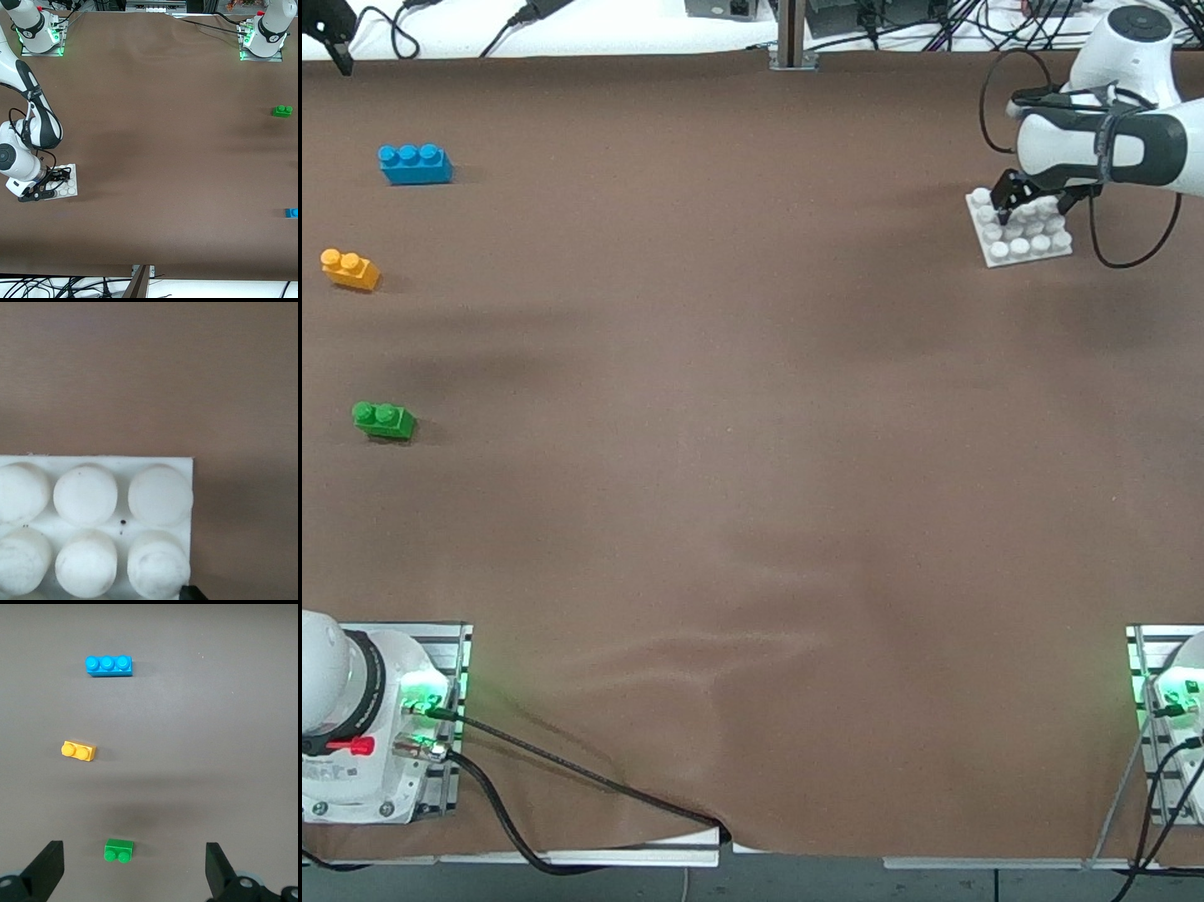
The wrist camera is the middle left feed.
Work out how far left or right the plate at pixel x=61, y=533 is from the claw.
0.013 metres left
